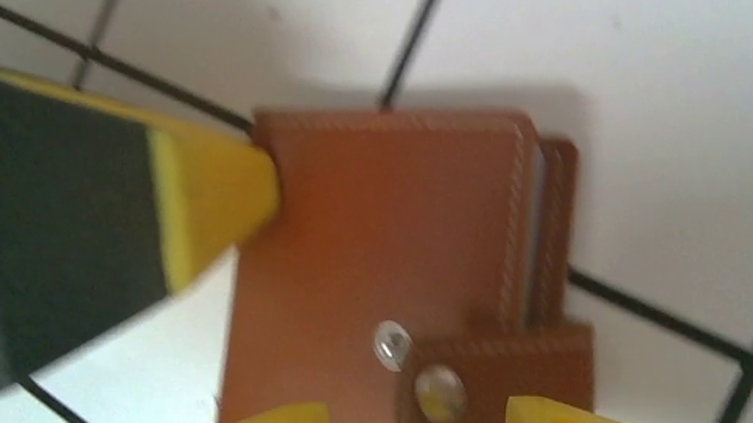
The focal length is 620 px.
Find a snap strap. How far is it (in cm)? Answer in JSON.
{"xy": [506, 377], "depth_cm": 12.1}
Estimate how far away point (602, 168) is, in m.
0.138
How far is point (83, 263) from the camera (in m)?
0.114
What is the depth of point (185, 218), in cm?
12.5
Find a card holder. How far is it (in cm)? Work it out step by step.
Pixel: (374, 229)
Opposite edges: (227, 339), (593, 339)
Apparent size = 593 - 227 = 366 px
True size ≈ 8.6 cm
Depth = focal length · true size / apparent size = 620 · 8.6 / 366 = 14.6 cm
